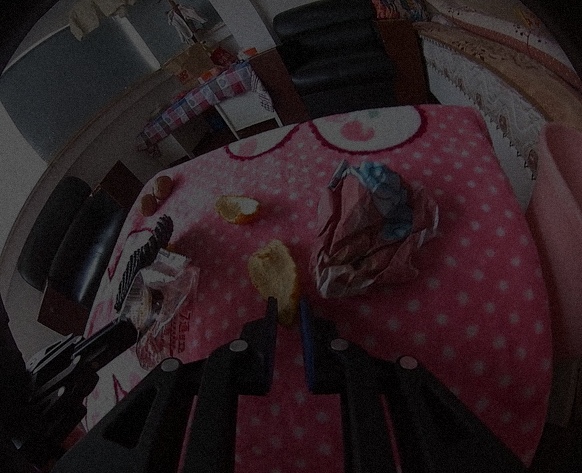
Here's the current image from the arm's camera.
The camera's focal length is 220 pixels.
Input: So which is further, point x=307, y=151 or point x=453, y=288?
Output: point x=307, y=151
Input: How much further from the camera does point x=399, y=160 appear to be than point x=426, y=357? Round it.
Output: approx. 7 cm
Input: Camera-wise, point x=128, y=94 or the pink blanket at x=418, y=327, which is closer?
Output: the pink blanket at x=418, y=327
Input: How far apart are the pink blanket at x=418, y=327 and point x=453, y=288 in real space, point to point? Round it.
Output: approx. 3 cm
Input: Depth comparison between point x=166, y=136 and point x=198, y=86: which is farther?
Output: point x=166, y=136
